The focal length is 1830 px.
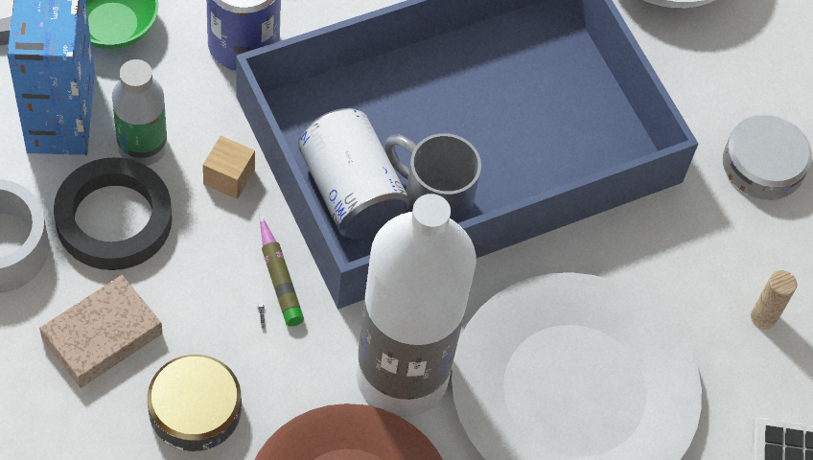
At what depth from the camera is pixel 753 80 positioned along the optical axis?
1.920m

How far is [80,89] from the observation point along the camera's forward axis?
172.8 centimetres

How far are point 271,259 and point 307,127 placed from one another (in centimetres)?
13.3

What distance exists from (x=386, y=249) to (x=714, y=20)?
620 mm

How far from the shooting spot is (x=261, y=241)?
5.845 feet

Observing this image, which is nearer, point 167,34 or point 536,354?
point 536,354

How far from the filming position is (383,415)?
5.534 feet

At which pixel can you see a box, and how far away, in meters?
[101, 331], 1.694 meters

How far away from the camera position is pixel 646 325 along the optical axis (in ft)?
5.758

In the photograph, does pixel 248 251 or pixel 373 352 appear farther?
pixel 248 251

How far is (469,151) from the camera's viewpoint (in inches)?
69.19

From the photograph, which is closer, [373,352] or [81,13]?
[373,352]

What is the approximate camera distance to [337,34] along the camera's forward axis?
5.995 ft

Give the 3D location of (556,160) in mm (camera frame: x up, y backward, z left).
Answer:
(70, -1849, -152)

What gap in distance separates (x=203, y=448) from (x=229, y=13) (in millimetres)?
428

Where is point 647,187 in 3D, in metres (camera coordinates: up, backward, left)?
(0.042, -1.823, -0.240)

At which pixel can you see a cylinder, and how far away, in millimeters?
(774, 299), 1724 millimeters

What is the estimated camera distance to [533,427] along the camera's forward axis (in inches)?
67.05

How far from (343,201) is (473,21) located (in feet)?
0.969
